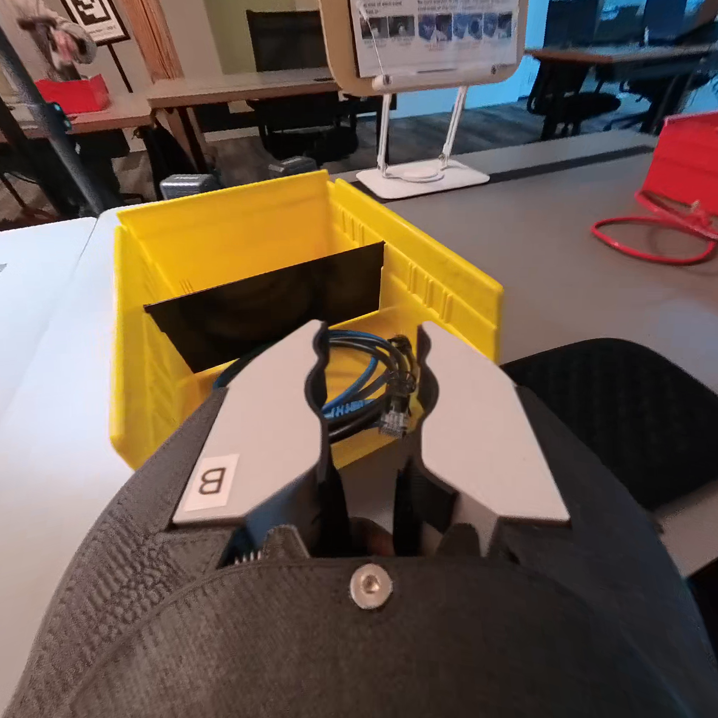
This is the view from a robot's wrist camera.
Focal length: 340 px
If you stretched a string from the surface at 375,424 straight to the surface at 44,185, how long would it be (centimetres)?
About 158.3 cm.

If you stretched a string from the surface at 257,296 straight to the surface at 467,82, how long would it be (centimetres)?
About 54.5 cm.

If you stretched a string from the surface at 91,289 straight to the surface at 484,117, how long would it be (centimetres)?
About 506.9 cm.

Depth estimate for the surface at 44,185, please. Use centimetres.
About 119.3 cm.

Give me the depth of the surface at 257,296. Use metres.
About 0.284 m.

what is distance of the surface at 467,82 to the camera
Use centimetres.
About 54.2 cm.

